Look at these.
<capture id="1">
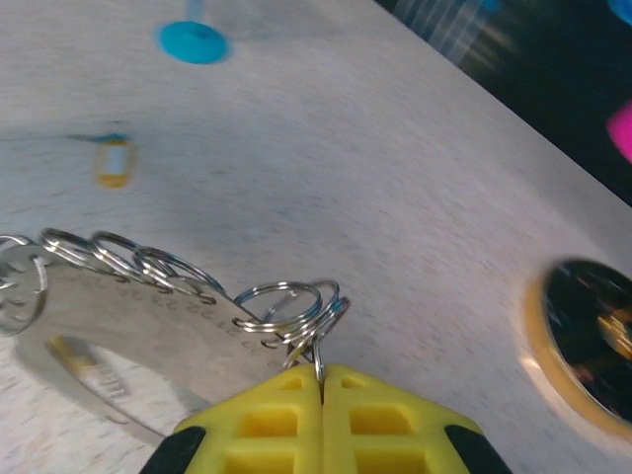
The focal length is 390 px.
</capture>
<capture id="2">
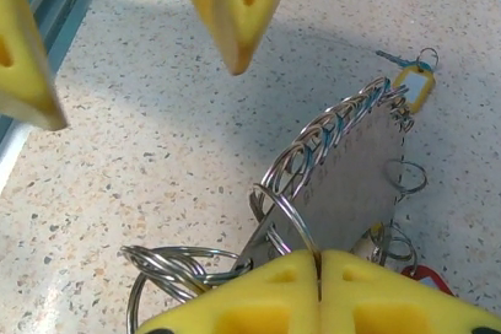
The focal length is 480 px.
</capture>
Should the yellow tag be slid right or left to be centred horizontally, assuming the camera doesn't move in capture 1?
right

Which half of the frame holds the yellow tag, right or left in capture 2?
right

